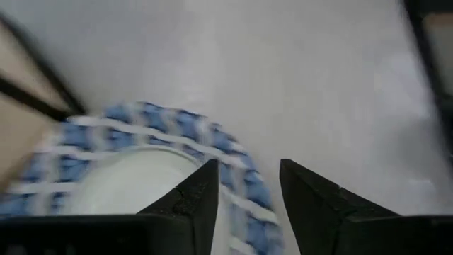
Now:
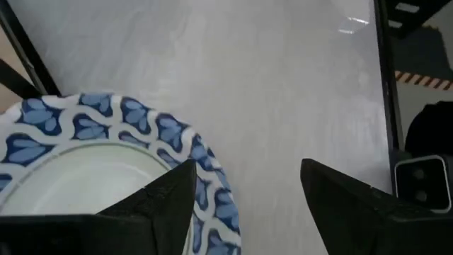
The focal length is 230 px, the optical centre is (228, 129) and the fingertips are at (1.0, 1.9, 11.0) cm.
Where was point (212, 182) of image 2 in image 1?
[239, 165]
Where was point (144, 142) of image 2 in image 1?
[169, 141]
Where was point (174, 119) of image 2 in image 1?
[190, 113]
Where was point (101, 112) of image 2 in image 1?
[124, 121]
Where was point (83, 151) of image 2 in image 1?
[119, 161]
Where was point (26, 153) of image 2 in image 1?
[73, 170]
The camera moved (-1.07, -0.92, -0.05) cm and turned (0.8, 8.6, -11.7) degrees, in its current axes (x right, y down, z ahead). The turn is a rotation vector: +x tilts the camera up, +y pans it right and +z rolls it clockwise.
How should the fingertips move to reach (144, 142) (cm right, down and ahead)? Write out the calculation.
Same point in image 1: (169, 141)
Lens distortion: small
Corrected for the turn = (169, 141) rotated by (-0.8, -8.6, 11.7) degrees = (129, 128)
Shift in x = 129 - 144 = -15 px
Pixels from centre = 129 - 228 = -99 px
Depth = (focal length * move right - pixels from centre * move ahead) / shift = (230 * (-1.07) - (-99) * (-0.05)) / (-15) = (-246.1 - 4.95) / (-15) = -251.05 / (-15) = 16.7 cm
Right of the camera = (x - centre x) * depth / focal length = (144 - 228) * 16.7 / 230 = -6.1 cm
Down from the camera = (y - centre y) * depth / focal length = (142 - 129) * 16.7 / 230 = 0.9 cm
Offset = (right, down, depth) - fingertips = (-6.1, 0.9, 16.7) - (1.0, 1.9, 11.0) = (-7.1, -1.0, 5.7) cm
Would the fingertips close on that exact spot? no
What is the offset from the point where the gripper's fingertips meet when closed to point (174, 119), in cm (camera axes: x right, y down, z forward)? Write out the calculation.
Same point in image 1: (190, 113)
Lens distortion: small
Corrected for the turn = (190, 113) rotated by (-0.8, -8.6, 11.7) degrees = (158, 104)
Shift in x = 158 - 174 = -16 px
Pixels from centre = 158 - 228 = -70 px
Depth = (focal length * move right - pixels from centre * move ahead) / shift = (230 * (-1.07) - (-70) * (-0.05)) / (-16) = (-246.1 - 3.5) / (-16) = -249.6 / (-16) = 15.6 cm
Right of the camera = (x - centre x) * depth / focal length = (174 - 228) * 15.6 / 230 = -3.7 cm
Down from the camera = (y - centre y) * depth / focal length = (119 - 129) * 15.6 / 230 = -0.7 cm
Offset = (right, down, depth) - fingertips = (-3.7, -0.7, 15.6) - (1.0, 1.9, 11.0) = (-4.7, -2.6, 4.6) cm
Would the fingertips close on that exact spot? no
